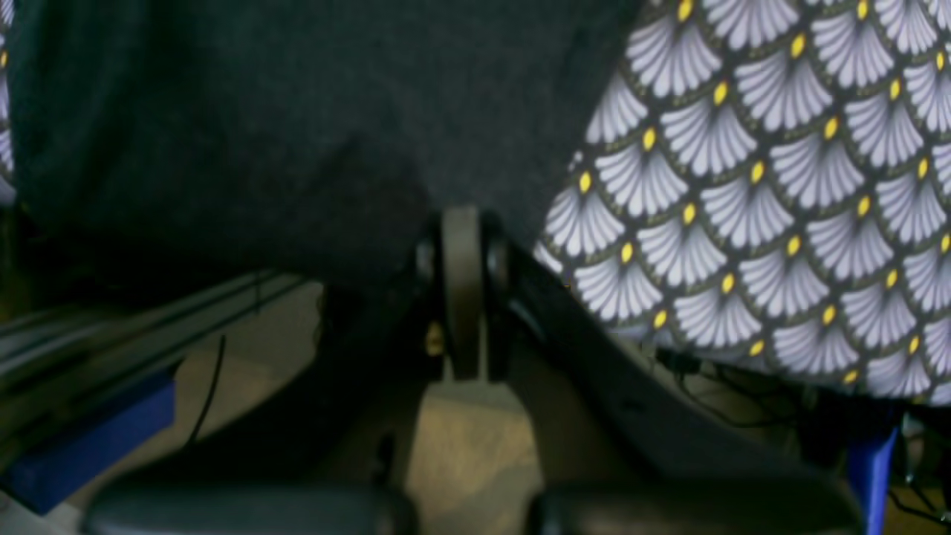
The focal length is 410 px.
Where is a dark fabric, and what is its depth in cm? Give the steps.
Position in the image: (249, 134)
Edge pixels: (14, 142), (577, 142)
Span in pixels = 577 - 14 = 563 px
Real span ~ 20.8 cm
Depth = focal length * real span / span in pixels = 410 * 20.8 / 563 = 15.1 cm
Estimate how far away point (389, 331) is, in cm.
7.4
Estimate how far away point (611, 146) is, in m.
0.139
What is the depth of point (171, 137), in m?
0.144
